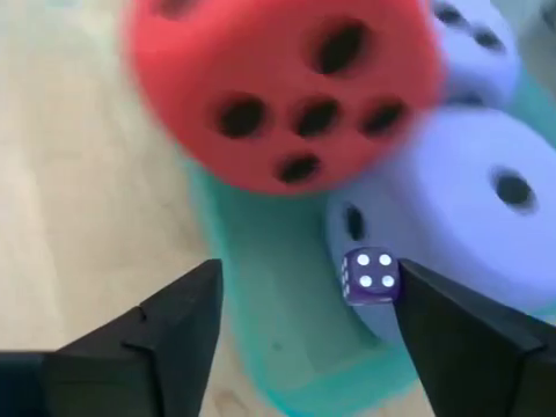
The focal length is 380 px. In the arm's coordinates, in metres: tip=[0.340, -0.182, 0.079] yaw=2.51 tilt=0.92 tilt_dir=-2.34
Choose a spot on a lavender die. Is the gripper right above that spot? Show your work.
Lavender die: at (499, 220)
Going straight down, the gripper lands at: (261, 335)
Error right in the picture ≈ 0.069 m
Error up in the picture ≈ 0.022 m
Picture right, in the arm's axes = (cos(yaw), sin(yaw)) = (cos(2.51), sin(2.51)) = (-0.807, 0.590)
Picture up, in the arm's axes = (-sin(yaw), cos(yaw)) = (-0.590, -0.807)
Move = error right · picture right + error up · picture up = 0.069 · (-0.807, 0.590) + 0.022 · (-0.590, -0.807) = (-0.069, 0.023) m
Goal = tip + move = (0.340, -0.182) + (-0.069, 0.023) = (0.271, -0.159) m
Distance to move = √((-0.069)² + 0.023²) = 0.073 m
Lined up (within 0.02 m)? 0.073 ≥ 0.02, so no
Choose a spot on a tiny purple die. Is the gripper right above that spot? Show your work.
Tiny purple die: at (372, 276)
Going straight down, the gripper lands at: (261, 335)
Error right in the picture ≈ 0.016 m
Error up in the picture ≈ -0.003 m
Picture right, in the arm's axes = (cos(yaw), sin(yaw)) = (cos(2.51), sin(2.51)) = (-0.807, 0.590)
Picture up, in the arm's axes = (-sin(yaw), cos(yaw)) = (-0.590, -0.807)
Move = error right · picture right + error up · picture up = 0.016 · (-0.807, 0.590) + (-0.003) · (-0.590, -0.807) = (-0.011, 0.012) m
Goal = tip + move = (0.340, -0.182) + (-0.011, 0.012) = (0.329, -0.170) m
Distance to move = √((-0.011)² + 0.012²) = 0.016 m
Lined up (within 0.02 m)? 0.016 < 0.02, so yes
